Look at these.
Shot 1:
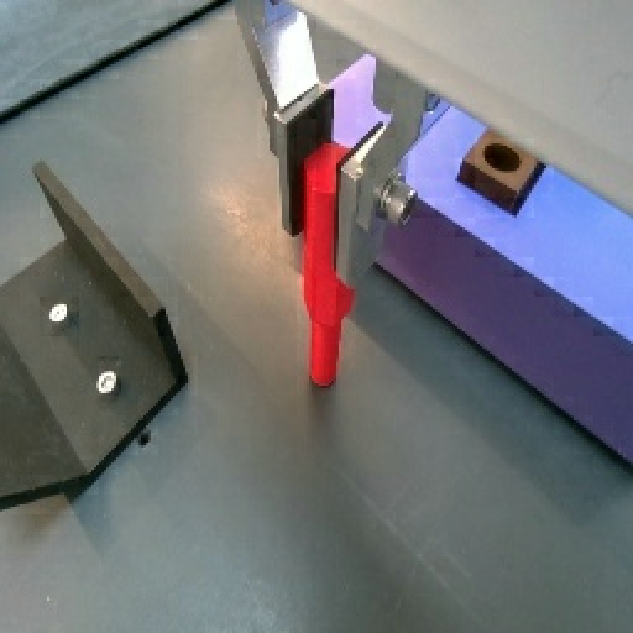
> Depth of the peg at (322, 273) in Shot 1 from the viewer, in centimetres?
~16.1 cm
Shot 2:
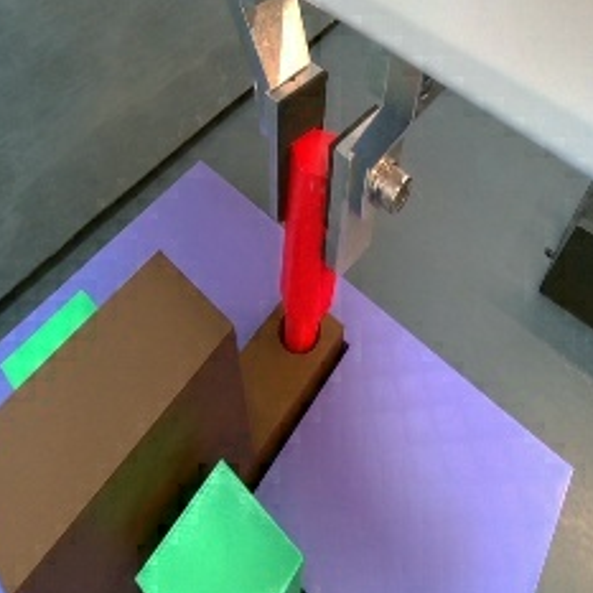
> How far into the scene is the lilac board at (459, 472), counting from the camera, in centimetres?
~16.1 cm
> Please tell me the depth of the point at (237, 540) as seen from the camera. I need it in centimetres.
~9.8 cm
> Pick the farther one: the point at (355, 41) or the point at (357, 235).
The point at (355, 41)
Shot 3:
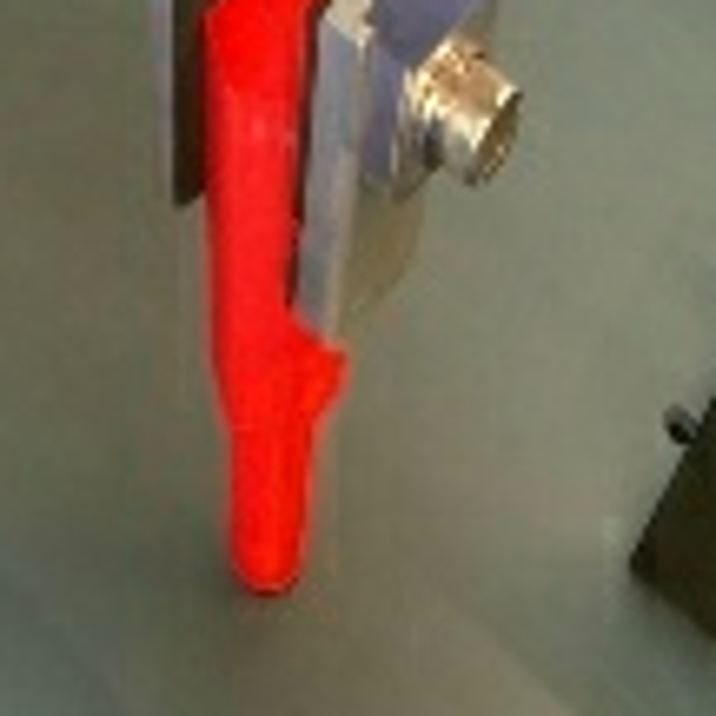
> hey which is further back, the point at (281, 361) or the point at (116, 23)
The point at (116, 23)
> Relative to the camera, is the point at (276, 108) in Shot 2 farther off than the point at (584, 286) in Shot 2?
No
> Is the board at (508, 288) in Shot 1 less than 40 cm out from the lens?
Yes
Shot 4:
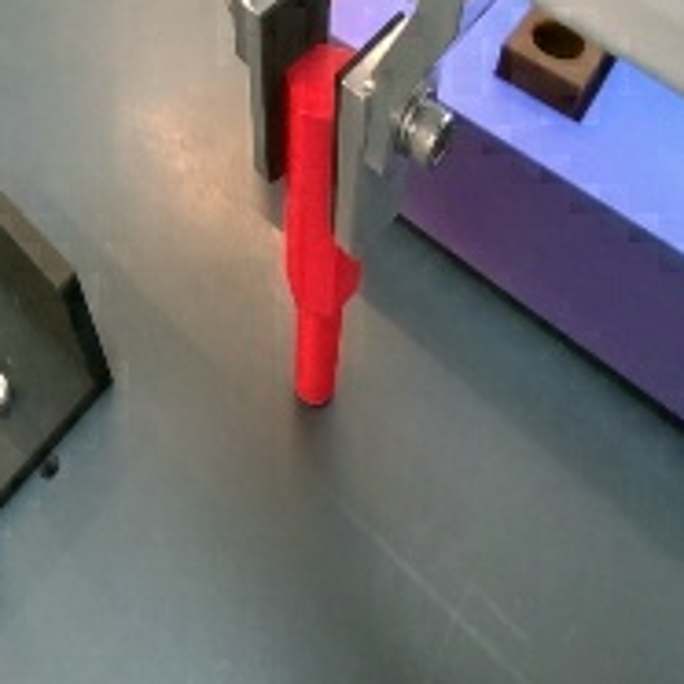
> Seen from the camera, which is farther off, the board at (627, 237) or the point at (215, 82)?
The point at (215, 82)
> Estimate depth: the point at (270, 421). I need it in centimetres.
~20.4 cm
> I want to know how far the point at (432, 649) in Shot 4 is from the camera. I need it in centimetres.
~17.7 cm
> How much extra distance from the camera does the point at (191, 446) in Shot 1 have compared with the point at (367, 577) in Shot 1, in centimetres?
~2.6 cm
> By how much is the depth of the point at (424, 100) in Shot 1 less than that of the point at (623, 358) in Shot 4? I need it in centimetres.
11.9 cm
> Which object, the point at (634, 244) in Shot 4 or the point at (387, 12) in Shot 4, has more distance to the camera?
The point at (387, 12) in Shot 4
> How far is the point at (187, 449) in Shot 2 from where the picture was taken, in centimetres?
~10.3 cm
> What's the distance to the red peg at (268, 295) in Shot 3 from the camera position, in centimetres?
~15.8 cm
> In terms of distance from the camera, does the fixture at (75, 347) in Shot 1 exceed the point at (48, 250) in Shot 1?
No
